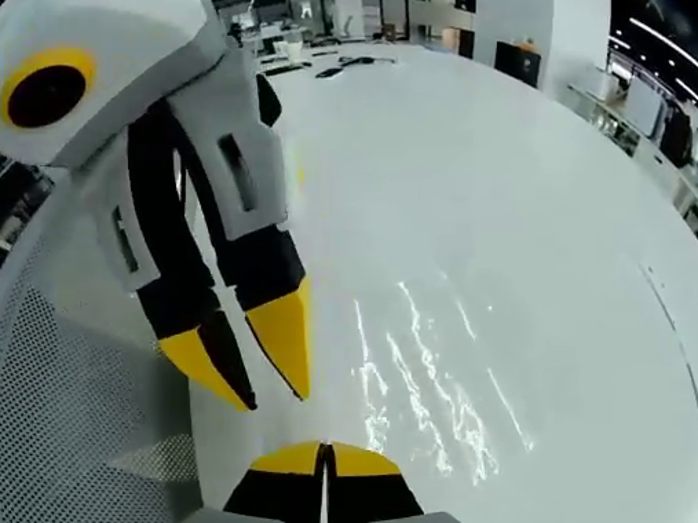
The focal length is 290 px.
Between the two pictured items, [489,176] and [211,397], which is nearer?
[211,397]

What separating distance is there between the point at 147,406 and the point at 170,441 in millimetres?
33

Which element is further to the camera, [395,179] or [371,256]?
[395,179]

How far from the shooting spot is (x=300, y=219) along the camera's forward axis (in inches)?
11.88

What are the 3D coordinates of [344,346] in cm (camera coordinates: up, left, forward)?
(-6.3, 0.3, 21.1)

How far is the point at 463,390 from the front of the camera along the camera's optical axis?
18.7 cm

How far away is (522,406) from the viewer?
6.86 inches

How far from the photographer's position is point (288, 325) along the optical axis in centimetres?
10.4

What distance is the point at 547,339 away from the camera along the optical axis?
0.689 ft

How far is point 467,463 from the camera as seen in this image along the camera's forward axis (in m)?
0.15

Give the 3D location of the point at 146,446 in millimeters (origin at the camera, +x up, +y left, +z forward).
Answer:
(-131, 148, 142)

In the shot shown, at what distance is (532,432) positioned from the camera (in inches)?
6.30

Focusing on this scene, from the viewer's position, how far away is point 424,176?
354mm

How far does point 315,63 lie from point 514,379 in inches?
42.34

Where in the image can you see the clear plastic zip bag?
(426,384)

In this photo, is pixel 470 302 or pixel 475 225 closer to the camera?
pixel 470 302

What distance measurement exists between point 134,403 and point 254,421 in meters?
0.10

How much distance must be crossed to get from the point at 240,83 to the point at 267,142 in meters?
0.02
